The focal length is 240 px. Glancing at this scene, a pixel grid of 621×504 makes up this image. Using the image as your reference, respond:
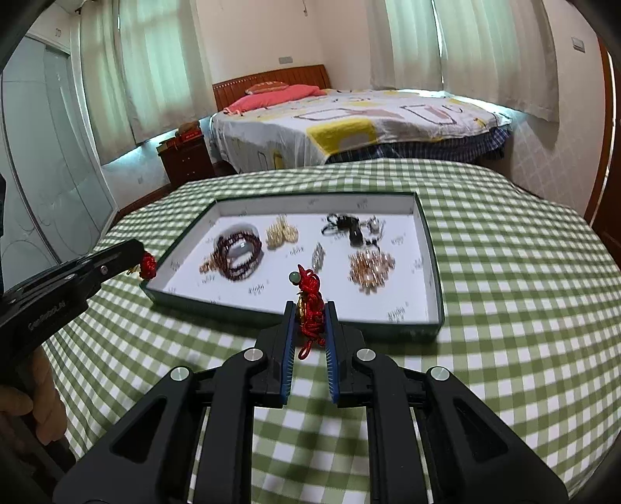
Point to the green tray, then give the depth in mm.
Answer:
(434, 271), 197 mm

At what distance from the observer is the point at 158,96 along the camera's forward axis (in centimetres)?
161.2

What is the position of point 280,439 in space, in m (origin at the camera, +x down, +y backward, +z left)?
(0.139, -0.135, 0.022)

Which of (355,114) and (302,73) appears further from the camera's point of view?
(302,73)

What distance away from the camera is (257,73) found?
2.041m

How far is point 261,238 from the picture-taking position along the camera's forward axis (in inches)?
12.99

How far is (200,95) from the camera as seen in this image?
1810 millimetres

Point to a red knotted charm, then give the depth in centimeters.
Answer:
(310,302), 11.2 centimeters

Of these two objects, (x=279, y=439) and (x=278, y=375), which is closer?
(x=278, y=375)

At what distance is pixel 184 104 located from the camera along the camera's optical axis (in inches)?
70.87

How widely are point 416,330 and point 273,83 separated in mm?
2397

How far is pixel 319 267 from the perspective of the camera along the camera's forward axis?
26.8cm

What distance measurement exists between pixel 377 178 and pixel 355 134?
28.5cm

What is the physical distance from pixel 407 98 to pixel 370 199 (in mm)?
1327

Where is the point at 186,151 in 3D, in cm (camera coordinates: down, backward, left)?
(-89.8, -182.1, 111.9)

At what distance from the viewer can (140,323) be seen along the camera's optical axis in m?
0.238

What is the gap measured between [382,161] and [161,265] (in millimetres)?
497

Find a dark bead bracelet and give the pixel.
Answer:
(238, 252)

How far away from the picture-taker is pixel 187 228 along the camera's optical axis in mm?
333

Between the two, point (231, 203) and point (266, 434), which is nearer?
point (266, 434)
